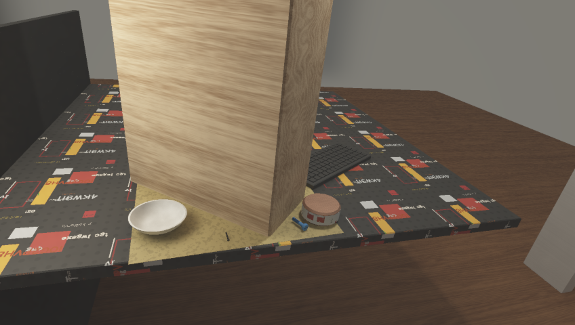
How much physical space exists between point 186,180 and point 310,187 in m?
0.310

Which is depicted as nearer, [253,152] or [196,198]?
[253,152]

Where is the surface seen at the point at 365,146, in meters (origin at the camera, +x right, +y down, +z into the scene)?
(0.269, -0.055, 1.143)

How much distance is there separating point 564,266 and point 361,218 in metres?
1.681

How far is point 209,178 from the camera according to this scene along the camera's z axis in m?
0.668

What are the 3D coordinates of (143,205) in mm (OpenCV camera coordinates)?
(-292, 87, 668)

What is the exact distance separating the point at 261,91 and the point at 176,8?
8.07 inches

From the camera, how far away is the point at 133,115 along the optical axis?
2.300 ft

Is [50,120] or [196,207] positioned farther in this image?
[50,120]

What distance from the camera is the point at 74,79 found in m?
1.272

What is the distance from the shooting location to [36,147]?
894 mm

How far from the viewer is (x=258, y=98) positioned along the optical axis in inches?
21.67

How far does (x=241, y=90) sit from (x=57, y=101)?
2.873ft

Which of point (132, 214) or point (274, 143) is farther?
point (132, 214)

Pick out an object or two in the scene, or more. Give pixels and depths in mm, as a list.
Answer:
- can (321, 209): 700 mm
- keyboard (332, 163): 954 mm
- bowl (157, 217): 670 mm

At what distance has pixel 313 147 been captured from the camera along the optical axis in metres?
1.090

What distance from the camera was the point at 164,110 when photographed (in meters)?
0.656

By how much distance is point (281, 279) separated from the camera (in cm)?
164.9
